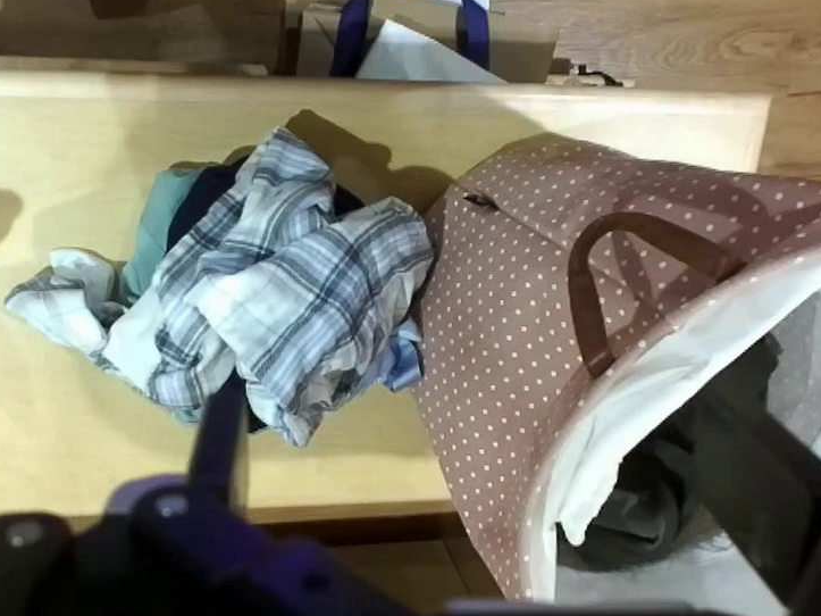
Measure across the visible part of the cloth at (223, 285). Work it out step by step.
True size ≈ 28.9 cm
Edges: (153, 399), (309, 148)
Size in pixels = √((309 - 153)² + (399 - 148)²) = 296 px
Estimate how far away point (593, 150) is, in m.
0.83
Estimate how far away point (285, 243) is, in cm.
75.9
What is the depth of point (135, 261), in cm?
86.8
